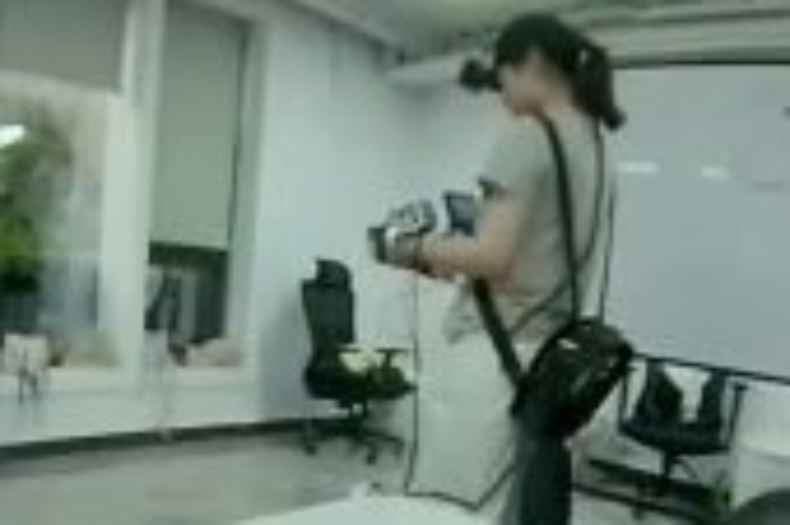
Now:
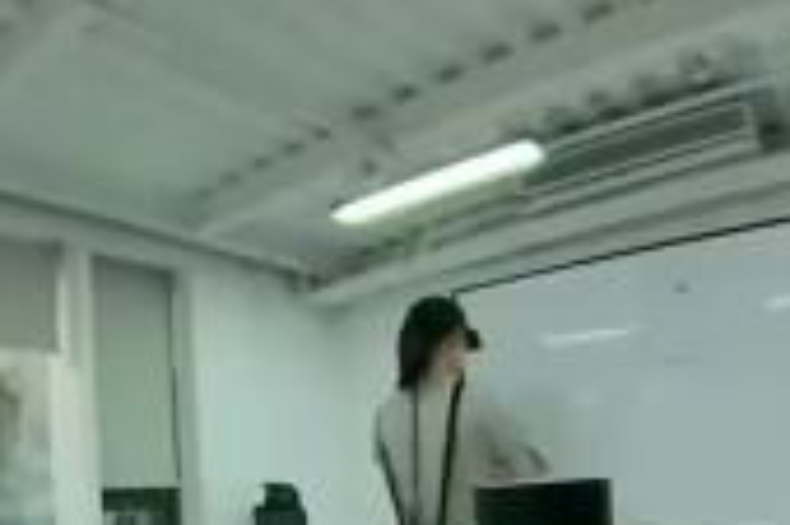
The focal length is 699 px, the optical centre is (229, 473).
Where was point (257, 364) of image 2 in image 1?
[329, 133]
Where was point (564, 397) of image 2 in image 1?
[645, 200]
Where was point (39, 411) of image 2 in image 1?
[95, 158]
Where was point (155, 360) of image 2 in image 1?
[221, 113]
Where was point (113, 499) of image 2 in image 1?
[161, 254]
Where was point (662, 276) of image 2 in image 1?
[772, 94]
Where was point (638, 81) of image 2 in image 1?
out of view
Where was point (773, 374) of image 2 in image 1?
out of view
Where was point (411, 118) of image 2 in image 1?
out of view
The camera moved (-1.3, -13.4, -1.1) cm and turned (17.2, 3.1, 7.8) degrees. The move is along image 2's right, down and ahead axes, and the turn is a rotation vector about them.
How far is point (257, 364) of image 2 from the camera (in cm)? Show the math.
Same point in image 1: (329, 133)
Lens distortion: too large to triangulate
Depth by eye ≈ 486.1 cm
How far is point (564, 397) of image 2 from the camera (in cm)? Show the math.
Same point in image 1: (645, 200)
Lens distortion: too large to triangulate
Depth by eye ≈ 207.7 cm
